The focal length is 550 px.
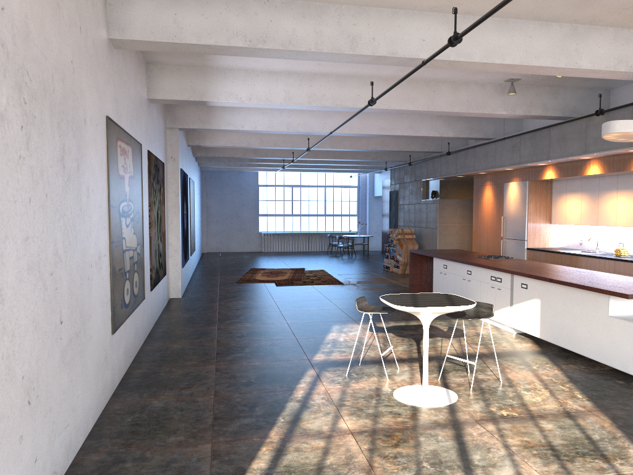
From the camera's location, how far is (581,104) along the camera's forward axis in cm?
968

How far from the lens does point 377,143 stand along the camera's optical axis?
14.9 meters

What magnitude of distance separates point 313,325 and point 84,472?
5097mm

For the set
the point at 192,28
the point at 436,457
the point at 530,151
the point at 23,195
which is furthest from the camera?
the point at 530,151

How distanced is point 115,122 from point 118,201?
82 centimetres

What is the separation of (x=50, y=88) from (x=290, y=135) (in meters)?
11.0

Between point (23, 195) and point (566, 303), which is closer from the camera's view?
point (23, 195)

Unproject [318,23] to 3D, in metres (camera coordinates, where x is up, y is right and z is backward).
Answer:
(2.36, -0.22, -5.74)

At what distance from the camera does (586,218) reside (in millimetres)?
10418

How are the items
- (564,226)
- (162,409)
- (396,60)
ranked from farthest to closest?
(564,226)
(396,60)
(162,409)

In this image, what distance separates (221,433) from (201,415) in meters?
0.46

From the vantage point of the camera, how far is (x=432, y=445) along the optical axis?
13.8ft

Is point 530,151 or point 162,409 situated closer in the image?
point 162,409

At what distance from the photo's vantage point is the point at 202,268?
17161mm

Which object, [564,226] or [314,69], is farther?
[564,226]

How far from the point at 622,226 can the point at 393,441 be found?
7155mm

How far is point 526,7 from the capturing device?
19.2ft

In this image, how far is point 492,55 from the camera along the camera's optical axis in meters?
6.17

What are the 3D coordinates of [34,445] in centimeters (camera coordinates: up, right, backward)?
(-113, -175, -314)

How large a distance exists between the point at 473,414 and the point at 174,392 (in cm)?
288

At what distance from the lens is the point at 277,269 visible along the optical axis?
16.6 metres

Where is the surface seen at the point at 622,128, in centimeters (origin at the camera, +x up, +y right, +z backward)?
(131, 305, -591)

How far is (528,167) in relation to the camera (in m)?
11.3
